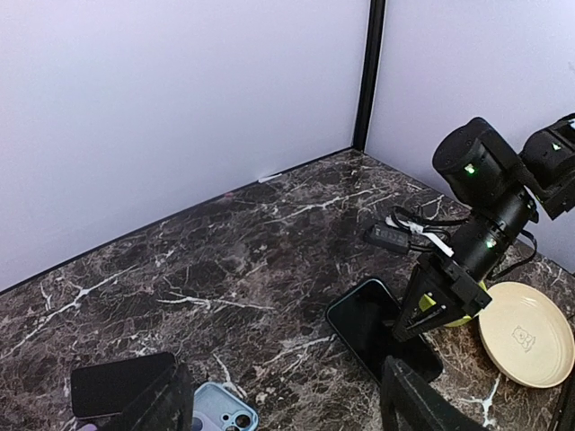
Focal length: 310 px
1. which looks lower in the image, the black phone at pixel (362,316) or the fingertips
The fingertips are lower in the image.
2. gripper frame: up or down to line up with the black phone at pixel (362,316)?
It's down in the gripper's frame.
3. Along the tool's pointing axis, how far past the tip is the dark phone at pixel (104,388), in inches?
4.6 inches ahead.
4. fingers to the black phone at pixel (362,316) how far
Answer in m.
I estimate 0.299 metres.
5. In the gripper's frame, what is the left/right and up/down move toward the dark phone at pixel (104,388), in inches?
Go 8.4 inches to the left and 8.5 inches down.
